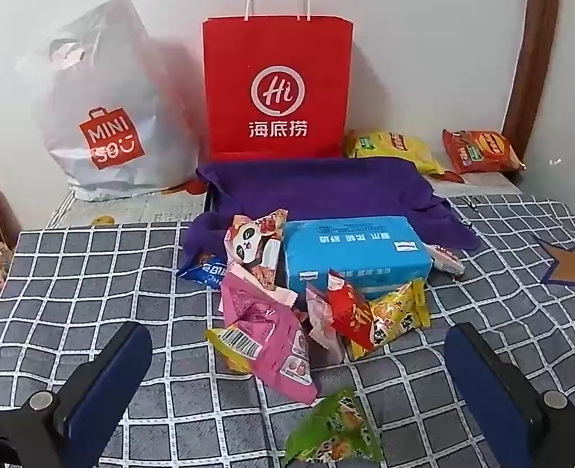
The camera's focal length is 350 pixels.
**Question:** In terms of distance from the camera, does point [426, 340] exceed point [448, 131]? True or false?
**Answer:** false

**Question:** In terms of distance from the camera, does point [260, 441] exceed point [116, 165]? True or false?
**Answer:** false

**Question:** In terms of distance from the camera, does point [17, 308] exceed point [85, 412]? True or false?
**Answer:** true

